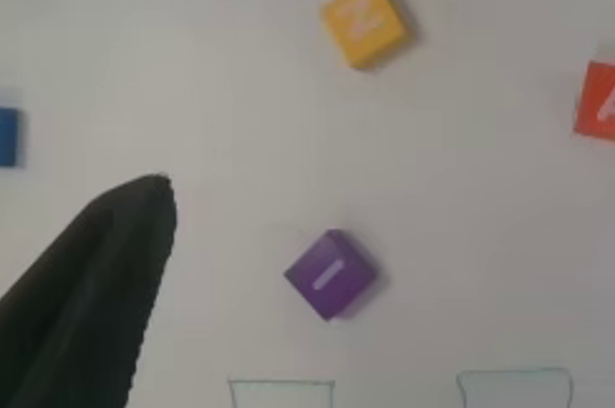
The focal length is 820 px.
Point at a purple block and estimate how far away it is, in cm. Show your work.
Position in the image: (328, 275)
Edges: (308, 250), (356, 298)
Size in the image = √((356 - 308)² + (298 - 250)²) = 68 px
Physical size ≈ 3.0 cm
Distance = focal length · physical size / size in the image = 820 · 3.0 / 68 = 36.2 cm
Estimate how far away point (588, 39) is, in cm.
35.2
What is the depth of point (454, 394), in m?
0.373
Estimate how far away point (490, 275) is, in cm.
36.7
